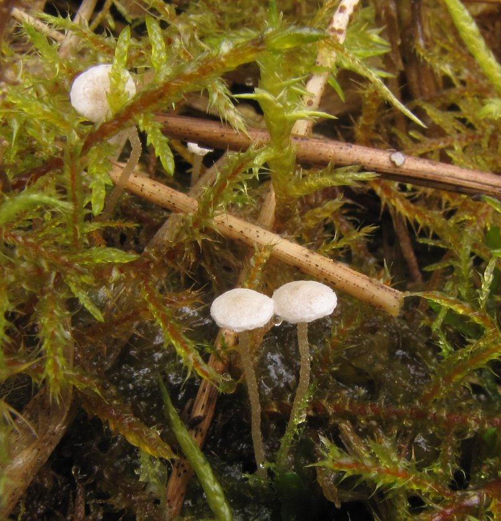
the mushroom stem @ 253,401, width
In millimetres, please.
Approx. 1 millimetre
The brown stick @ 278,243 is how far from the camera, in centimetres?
Approx. 10.3 centimetres
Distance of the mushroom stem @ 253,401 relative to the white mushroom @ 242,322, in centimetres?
Approx. 1.5 centimetres
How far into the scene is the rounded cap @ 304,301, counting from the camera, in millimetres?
Approx. 88 millimetres
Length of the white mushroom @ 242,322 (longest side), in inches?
Approx. 0.8 inches
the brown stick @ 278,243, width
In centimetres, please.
Approx. 0.3 centimetres
